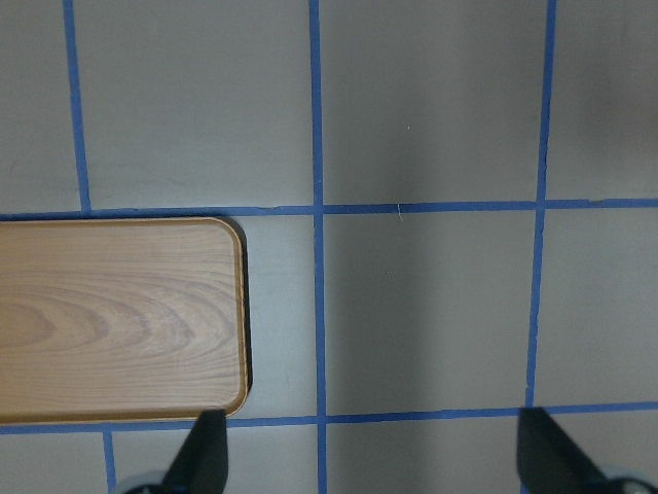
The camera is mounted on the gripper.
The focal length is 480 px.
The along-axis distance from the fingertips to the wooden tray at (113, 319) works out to 0.35 m.
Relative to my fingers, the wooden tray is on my left.
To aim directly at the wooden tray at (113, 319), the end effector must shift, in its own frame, down.
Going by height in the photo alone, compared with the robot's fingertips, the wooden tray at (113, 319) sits higher.
